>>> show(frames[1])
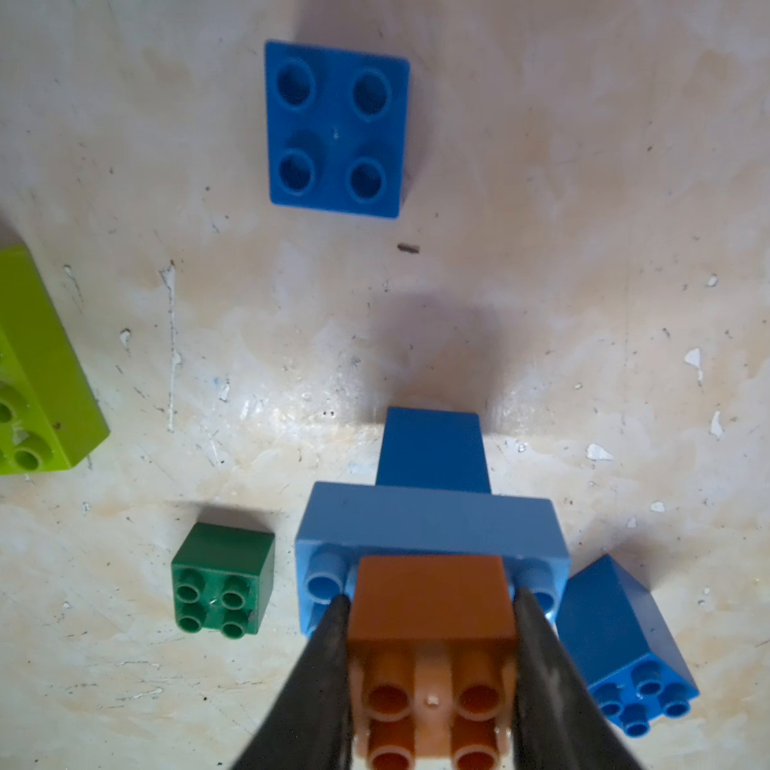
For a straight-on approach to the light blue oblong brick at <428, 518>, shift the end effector 0.000 meters left and 0.011 meters up.
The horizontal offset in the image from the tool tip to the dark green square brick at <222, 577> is 0.076 meters left.
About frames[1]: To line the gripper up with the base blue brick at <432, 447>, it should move 0.001 meters right and 0.007 meters up.
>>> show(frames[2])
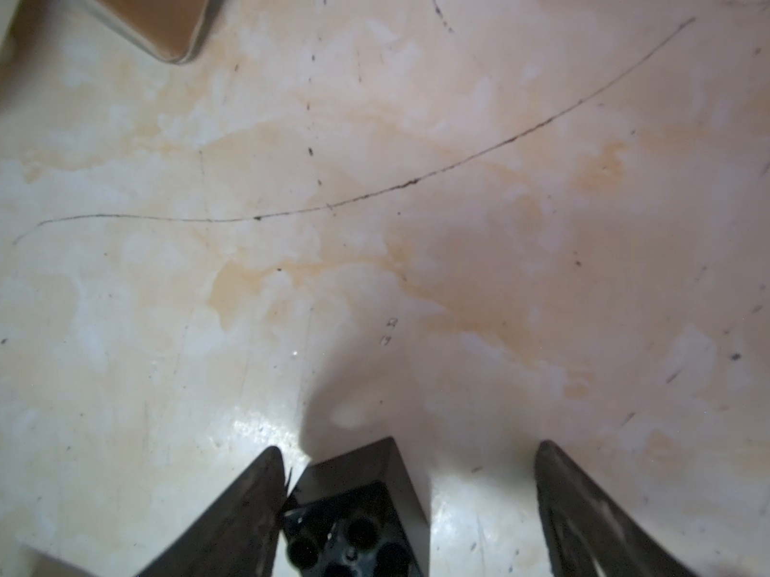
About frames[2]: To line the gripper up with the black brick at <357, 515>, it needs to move 0.013 meters left.
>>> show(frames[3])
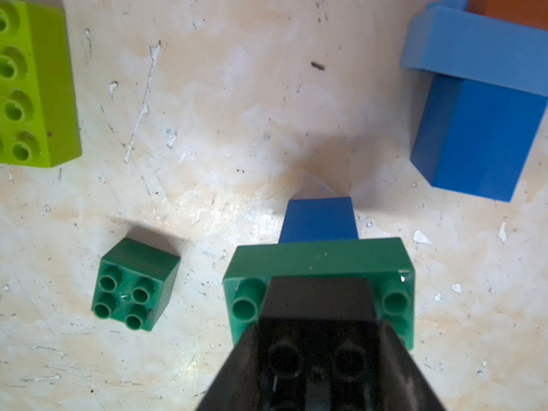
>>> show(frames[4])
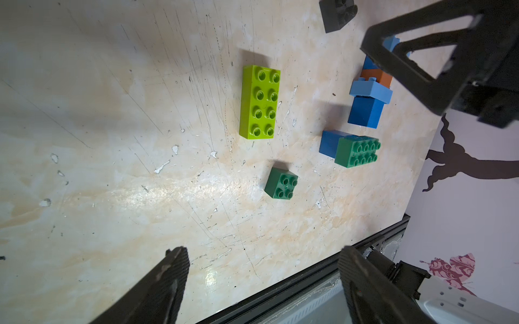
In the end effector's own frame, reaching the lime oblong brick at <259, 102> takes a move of 0.001 meters left, 0.052 meters up and 0.113 meters forward.
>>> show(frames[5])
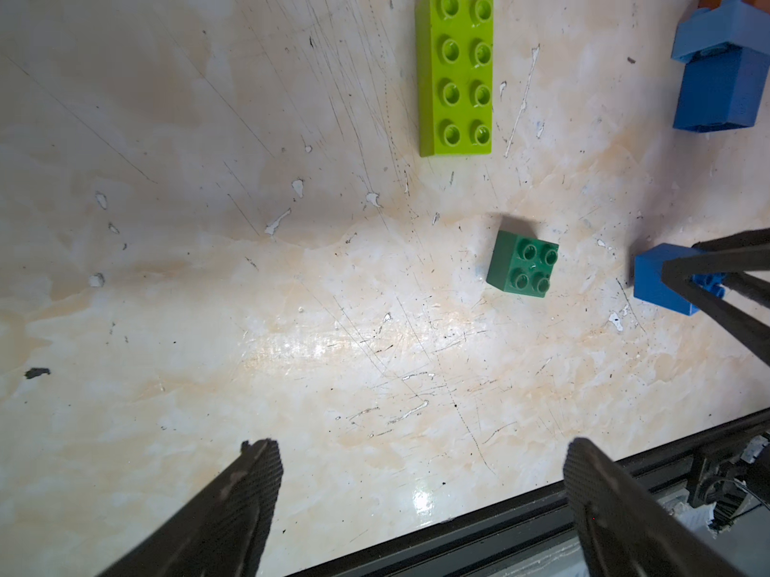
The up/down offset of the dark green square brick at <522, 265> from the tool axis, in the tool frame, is 0.010 meters up.
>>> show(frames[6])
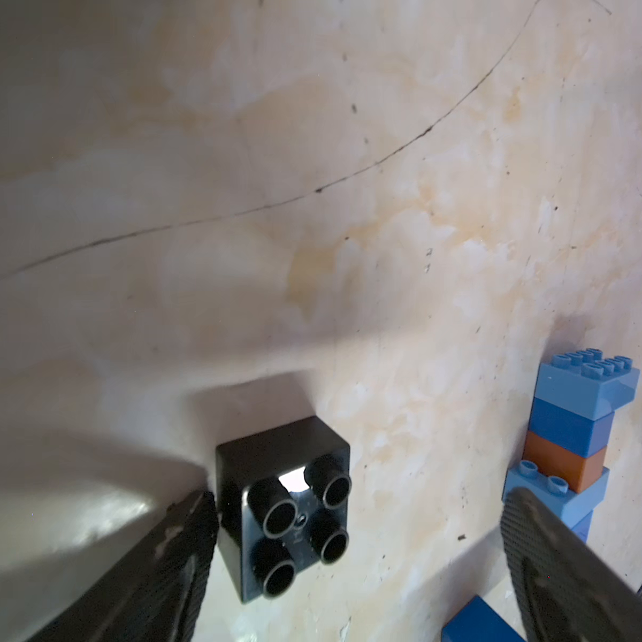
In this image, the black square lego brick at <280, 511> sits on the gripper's left.
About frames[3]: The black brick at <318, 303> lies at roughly 0.085 meters from the camera.
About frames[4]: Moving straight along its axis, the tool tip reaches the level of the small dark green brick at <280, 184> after 0.120 meters.
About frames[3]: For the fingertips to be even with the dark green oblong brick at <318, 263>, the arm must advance 0.016 meters.
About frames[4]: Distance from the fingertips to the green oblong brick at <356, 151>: 0.171 meters.
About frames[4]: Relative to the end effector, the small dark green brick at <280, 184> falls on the right.
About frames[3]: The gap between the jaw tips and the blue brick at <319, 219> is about 0.050 meters.
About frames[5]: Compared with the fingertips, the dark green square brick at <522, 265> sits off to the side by 0.060 meters right.
